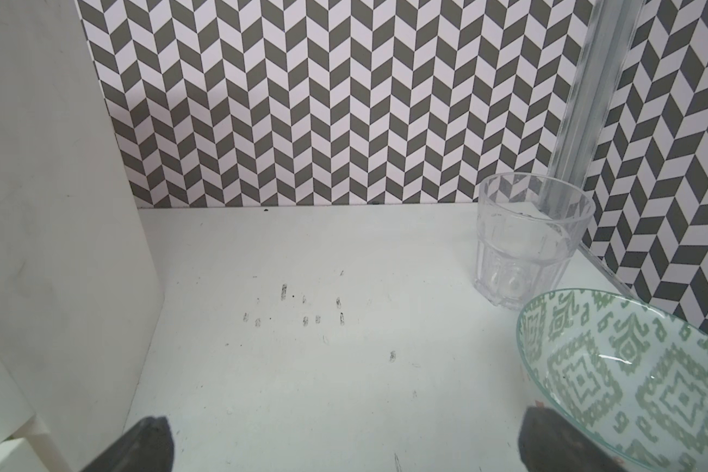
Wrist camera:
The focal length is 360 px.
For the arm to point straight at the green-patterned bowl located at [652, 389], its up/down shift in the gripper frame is 0.100 m down.
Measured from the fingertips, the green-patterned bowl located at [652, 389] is 0.243 m away.
